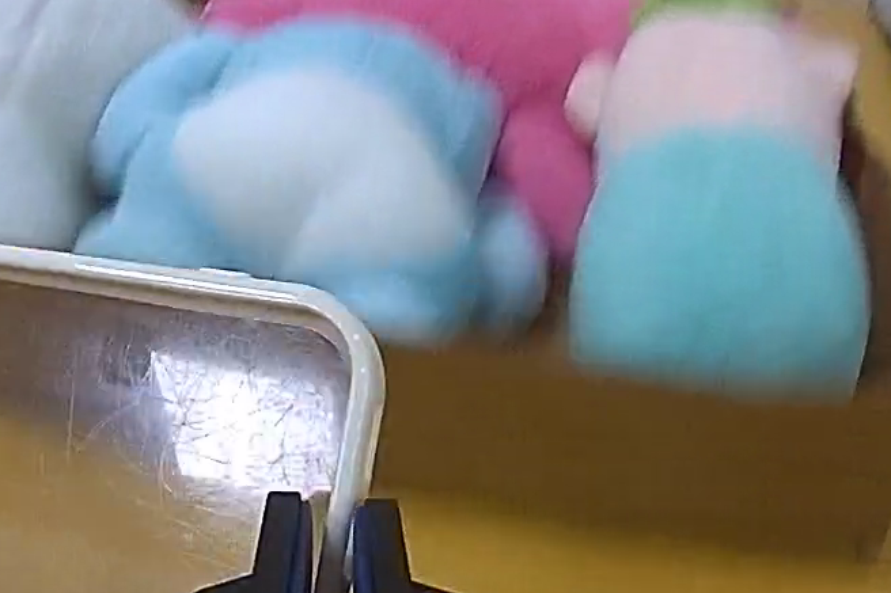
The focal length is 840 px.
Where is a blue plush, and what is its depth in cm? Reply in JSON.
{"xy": [313, 149], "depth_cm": 26.0}
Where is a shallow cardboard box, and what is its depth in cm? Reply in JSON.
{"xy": [516, 425], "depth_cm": 23.0}
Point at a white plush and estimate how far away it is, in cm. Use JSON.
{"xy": [3, 57], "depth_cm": 29.7}
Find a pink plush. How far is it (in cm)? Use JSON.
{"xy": [516, 27], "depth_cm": 35.2}
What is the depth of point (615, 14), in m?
0.345
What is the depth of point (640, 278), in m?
0.220
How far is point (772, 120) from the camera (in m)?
0.233
